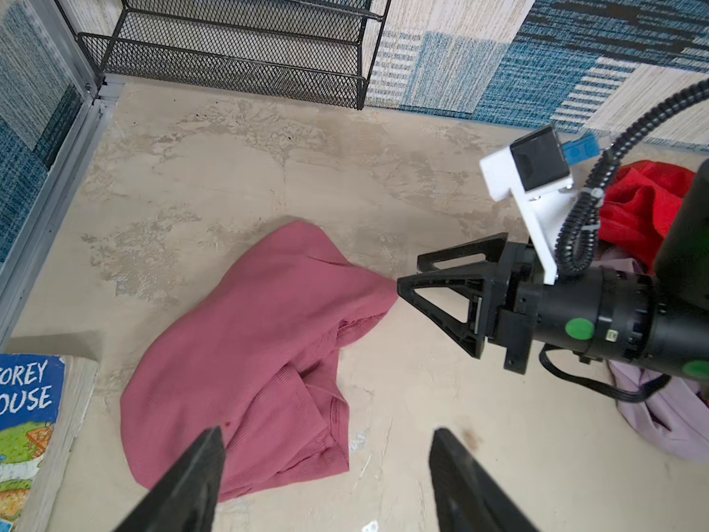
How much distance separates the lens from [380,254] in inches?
16.64

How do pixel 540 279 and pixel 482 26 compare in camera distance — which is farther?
pixel 482 26

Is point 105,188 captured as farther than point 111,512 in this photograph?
Yes

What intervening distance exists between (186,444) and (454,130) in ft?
1.797

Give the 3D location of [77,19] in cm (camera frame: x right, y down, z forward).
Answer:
(-38.9, -32.5, 41.3)

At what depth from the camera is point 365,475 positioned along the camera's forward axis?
12.53 inches

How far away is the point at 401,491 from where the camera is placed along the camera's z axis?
1.043ft

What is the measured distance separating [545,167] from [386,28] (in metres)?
0.372

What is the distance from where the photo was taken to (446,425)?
35.2cm

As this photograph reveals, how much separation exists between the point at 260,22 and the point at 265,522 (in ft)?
1.823

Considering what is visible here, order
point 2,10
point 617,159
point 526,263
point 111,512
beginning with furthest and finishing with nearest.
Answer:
point 2,10 > point 111,512 > point 526,263 > point 617,159

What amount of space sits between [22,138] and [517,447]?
69.2 centimetres

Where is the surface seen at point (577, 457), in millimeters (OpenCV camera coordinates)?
(236, 191, 367)

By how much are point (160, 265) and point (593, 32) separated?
0.659 metres

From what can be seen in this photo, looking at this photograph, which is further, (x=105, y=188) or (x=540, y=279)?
(x=105, y=188)

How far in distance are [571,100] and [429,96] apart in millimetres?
243

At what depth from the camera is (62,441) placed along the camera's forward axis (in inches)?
10.12

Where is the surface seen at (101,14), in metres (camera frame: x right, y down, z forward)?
(-0.356, -0.331, 0.416)

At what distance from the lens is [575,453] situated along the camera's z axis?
36.8 cm

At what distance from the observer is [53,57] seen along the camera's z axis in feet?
1.374

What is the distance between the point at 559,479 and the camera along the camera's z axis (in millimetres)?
353

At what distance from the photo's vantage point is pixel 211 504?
0.083m

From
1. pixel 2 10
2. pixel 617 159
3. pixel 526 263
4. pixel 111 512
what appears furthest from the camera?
pixel 2 10
